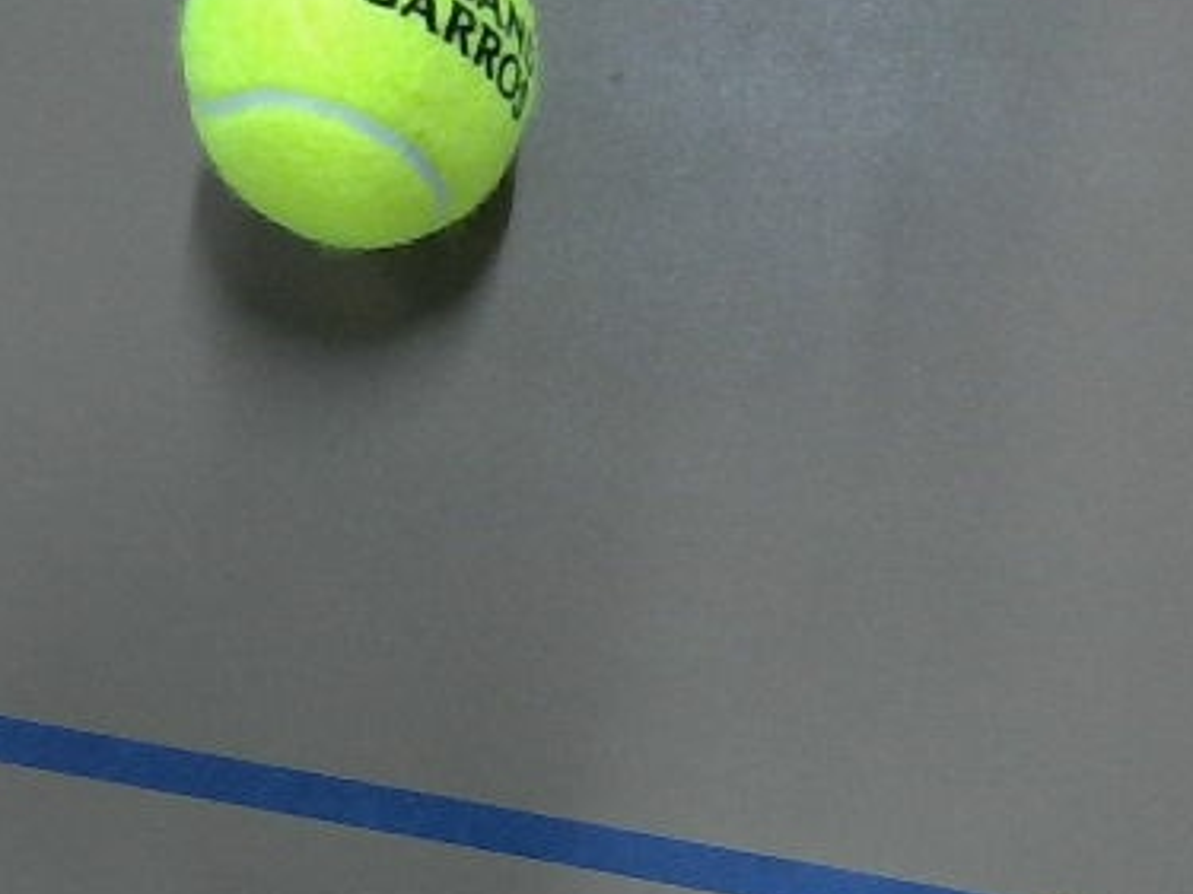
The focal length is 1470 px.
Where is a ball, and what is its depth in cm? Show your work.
Location: (361, 39)
Opposite edges: (182, 60), (536, 60)
Size in the image = 536 − 182 = 354 px
Real size ≈ 6.6 cm
Depth = focal length × real size / size in the image = 1470 × 6.6 / 354 = 27.4 cm
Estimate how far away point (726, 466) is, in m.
0.322
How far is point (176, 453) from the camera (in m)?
0.325
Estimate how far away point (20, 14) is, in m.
0.325
